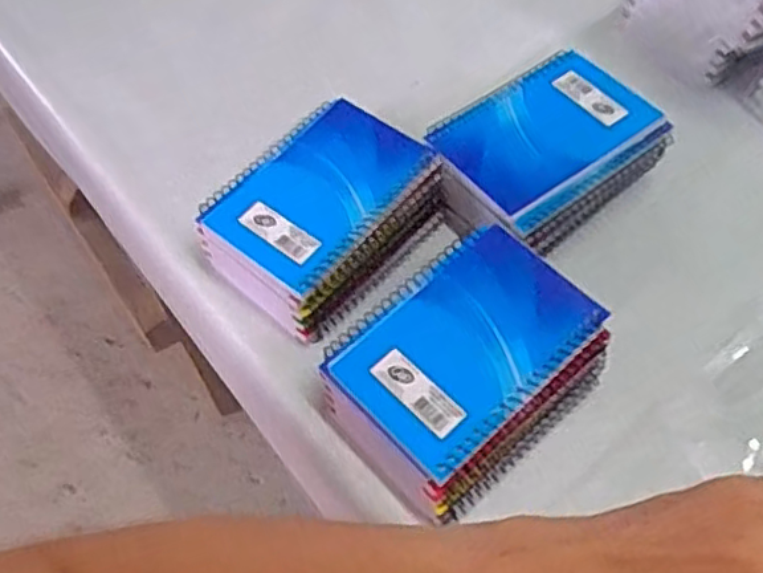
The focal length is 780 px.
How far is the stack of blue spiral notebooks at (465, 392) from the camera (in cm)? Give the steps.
Opposite edges: (366, 464), (561, 273)
Real size: about 15.2 cm
Size in pixels = sqrt((561 - 366)^2 + (464 - 273)^2) = 273 px
Depth = focal length * real size / size in pixels = 780 * 15.2 / 273 = 43.4 cm
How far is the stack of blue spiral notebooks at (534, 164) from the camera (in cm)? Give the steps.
Opposite edges: (478, 196), (621, 82)
Real size: about 12.1 cm
Size in pixels = sqrt((621 - 478)^2 + (196 - 82)^2) = 183 px
Depth = focal length * real size / size in pixels = 780 * 12.1 / 183 = 51.6 cm
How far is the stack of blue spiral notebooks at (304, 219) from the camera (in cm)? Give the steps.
Opposite edges: (399, 129), (244, 296)
Real size: about 14.5 cm
Size in pixels = sqrt((399 - 244)^2 + (296 - 129)^2) = 228 px
Depth = focal length * real size / size in pixels = 780 * 14.5 / 228 = 49.6 cm
